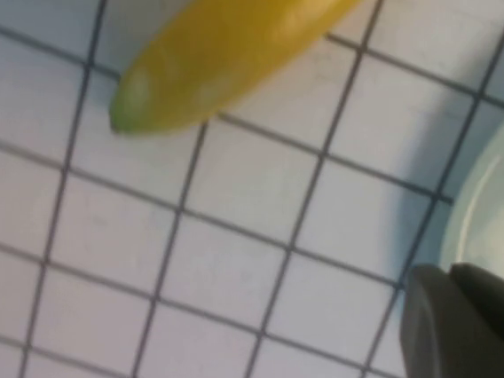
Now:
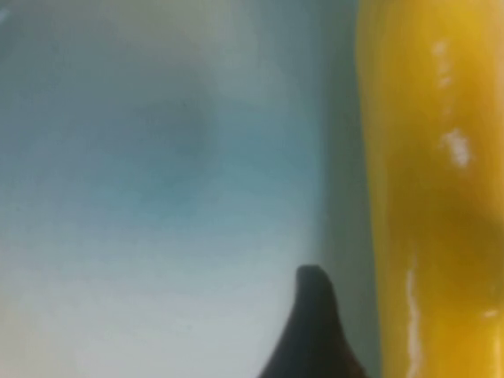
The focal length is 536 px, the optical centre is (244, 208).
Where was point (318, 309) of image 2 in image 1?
on the gripper
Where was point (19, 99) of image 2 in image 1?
out of view
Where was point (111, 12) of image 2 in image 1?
out of view
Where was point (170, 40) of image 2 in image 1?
out of view
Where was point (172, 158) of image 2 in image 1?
out of view
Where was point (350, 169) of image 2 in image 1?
out of view
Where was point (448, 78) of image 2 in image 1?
out of view
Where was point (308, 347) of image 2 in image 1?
on the gripper
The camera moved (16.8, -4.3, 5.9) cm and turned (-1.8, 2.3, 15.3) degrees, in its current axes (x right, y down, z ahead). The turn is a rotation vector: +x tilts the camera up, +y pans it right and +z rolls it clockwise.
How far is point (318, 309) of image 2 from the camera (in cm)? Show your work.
Same point in image 1: it moves with the camera, so can't triangulate
Depth: about 9.3 cm
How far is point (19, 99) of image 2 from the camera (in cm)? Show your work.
Same point in image 1: out of view, so can't triangulate
Depth: about 14.8 cm
